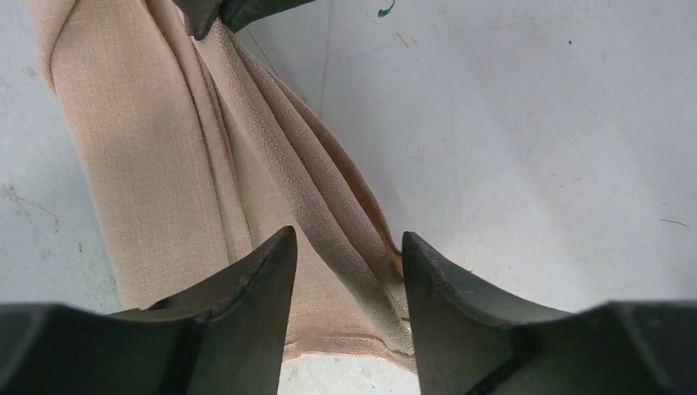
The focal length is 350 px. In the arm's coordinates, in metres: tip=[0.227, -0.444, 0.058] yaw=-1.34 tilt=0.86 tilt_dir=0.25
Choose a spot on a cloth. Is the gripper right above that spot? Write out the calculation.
Cloth: at (216, 164)
Going straight down, the gripper lands at: (346, 241)
Error right in the image: about -0.072 m
Error up in the image: about 0.036 m
Image right, in the arm's axes = (cos(yaw), sin(yaw)) = (cos(-1.34), sin(-1.34)) = (0.229, -0.973)
Image up, in the arm's axes = (-sin(yaw), cos(yaw)) = (0.973, 0.229)
Move = error right * image right + error up * image up = -0.072 * (0.229, -0.973) + 0.036 * (0.973, 0.229) = (0.019, 0.078) m
Goal = tip + move = (0.227, -0.444) + (0.019, 0.078) = (0.246, -0.366) m
Length of the move = sqrt(0.019^2 + 0.078^2) = 0.080 m
Lined up (within 0.02 m)? 0.080 >= 0.02, so no
